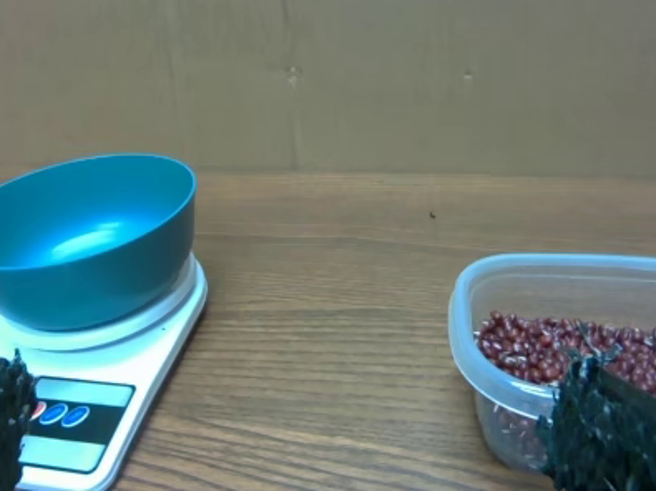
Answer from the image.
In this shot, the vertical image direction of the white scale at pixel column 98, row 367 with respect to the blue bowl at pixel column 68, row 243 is down.
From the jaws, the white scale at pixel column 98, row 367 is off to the left as seen in the photo.
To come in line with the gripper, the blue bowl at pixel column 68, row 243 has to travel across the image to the right.
